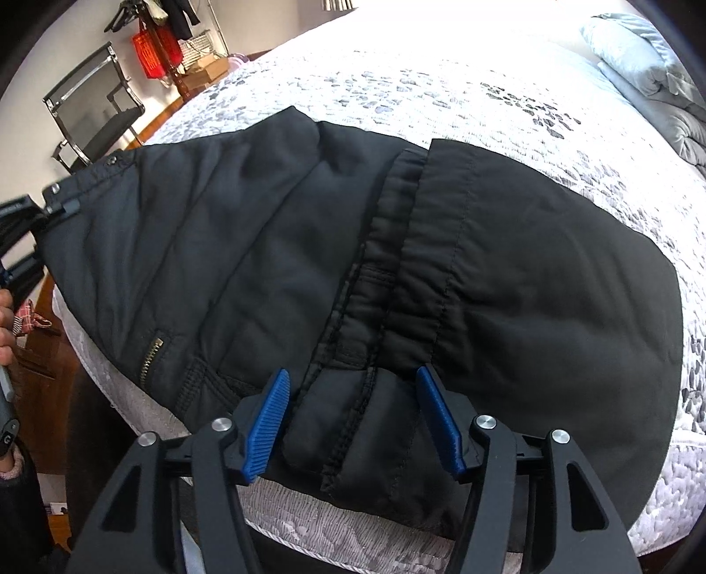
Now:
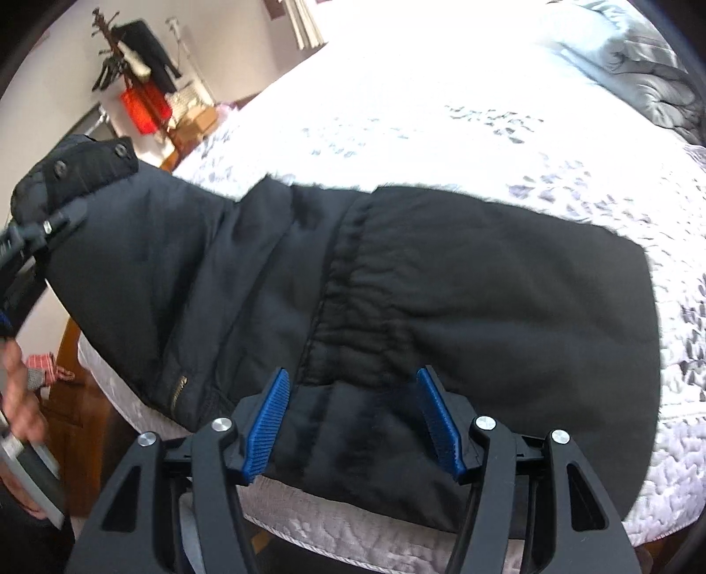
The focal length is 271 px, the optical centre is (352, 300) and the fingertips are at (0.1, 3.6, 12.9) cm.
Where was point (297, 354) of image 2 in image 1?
[318, 325]
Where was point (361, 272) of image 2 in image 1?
[416, 242]
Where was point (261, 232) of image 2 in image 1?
[276, 170]
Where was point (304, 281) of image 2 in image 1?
[333, 235]
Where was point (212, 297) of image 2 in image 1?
[205, 240]
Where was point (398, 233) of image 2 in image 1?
[461, 200]
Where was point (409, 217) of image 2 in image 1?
[474, 183]
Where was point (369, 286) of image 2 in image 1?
[425, 261]
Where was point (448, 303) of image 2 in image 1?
[513, 293]
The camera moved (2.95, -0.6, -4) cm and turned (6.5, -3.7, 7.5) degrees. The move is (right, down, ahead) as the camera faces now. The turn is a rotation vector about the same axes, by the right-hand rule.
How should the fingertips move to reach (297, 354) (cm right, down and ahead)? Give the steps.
Match in image 1: (318, 325)
Lens distortion: small
Without the rotation = (318, 325) rotated by (-6.5, 3.7, -7.5) degrees = (341, 359)
Shift in x = 341 − 297 = 44 px
Pixels from centre = 341 − 352 = -11 px
Depth = (focal length × move right − pixels from centre × move ahead) ÷ shift = (271 × 2.95 − (-11) × (-4)) ÷ 44 = (799.45 − 44) ÷ 44 = 755.45 ÷ 44 = 17.2 cm
Right of the camera = (x − centre x) × depth ÷ focal length = (297 − 352) × 17.2 ÷ 271 = -3.5 cm
Down from the camera = (y − centre y) × depth ÷ focal length = (354 − 300) × 17.2 ÷ 271 = 3.4 cm
Offset = (right, down, depth) − fingertips = (-3.5, 3.4, 17.2) − (0.1, 3.6, 12.9) = (-3.6, -0.2, 4.3) cm
Between the fingers? no
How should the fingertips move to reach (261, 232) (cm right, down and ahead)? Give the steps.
Match in image 1: (276, 170)
Lens distortion: significant, but it mostly cancels in the depth
Without the rotation = (276, 170) rotated by (-6.5, 3.7, -7.5) degrees = (284, 217)
Shift in x = 284 − 261 = 23 px
Pixels from centre = 284 − 352 = -68 px
Depth = (focal length × move right − pixels from centre × move ahead) ÷ shift = (271 × 2.95 − (-68) × (-4)) ÷ 23 = (799.45 − 272) ÷ 23 = 527.45 ÷ 23 = 22.9 cm
Right of the camera ≈ -8.2 cm
Down from the camera ≈ -6.1 cm
Offset = (right, down, depth) − fingertips = (-8.2, -6.1, 22.9) − (0.1, 3.6, 12.9) = (-8.3, -9.7, 10.0) cm
Between the fingers? no
